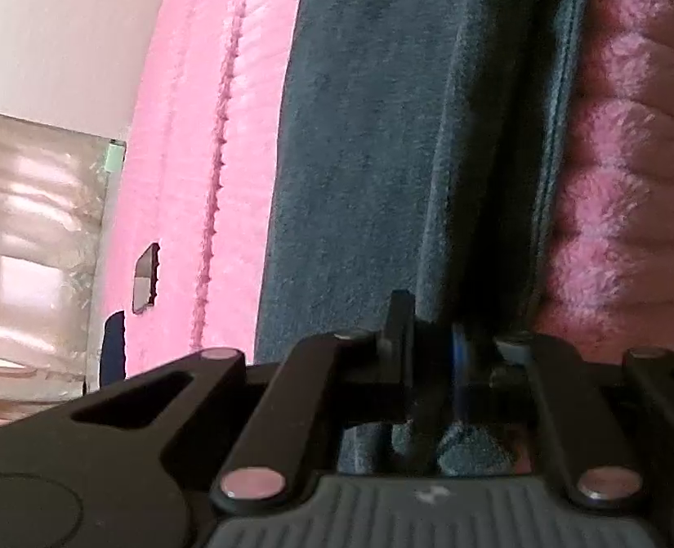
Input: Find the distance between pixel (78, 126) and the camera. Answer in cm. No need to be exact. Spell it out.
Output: One hundred twenty-two centimetres.
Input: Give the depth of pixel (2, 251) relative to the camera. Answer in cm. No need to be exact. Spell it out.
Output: One hundred thirty-three centimetres.
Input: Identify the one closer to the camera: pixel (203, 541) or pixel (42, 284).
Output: Pixel (203, 541).
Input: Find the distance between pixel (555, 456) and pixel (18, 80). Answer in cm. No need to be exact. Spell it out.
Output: One hundred thirty-five centimetres.
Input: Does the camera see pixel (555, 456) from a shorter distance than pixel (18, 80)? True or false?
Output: True.
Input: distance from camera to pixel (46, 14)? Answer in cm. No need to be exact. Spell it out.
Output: One hundred eleven centimetres.
